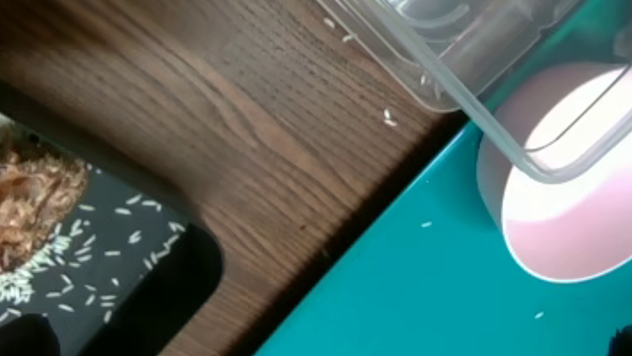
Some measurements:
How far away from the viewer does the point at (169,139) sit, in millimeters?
257 mm
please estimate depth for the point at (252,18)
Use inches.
9.5 in
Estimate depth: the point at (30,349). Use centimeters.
9.0 cm
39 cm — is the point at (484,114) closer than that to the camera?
yes
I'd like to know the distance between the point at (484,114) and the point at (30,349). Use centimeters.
13.9 cm
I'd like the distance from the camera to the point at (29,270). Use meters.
0.263 m
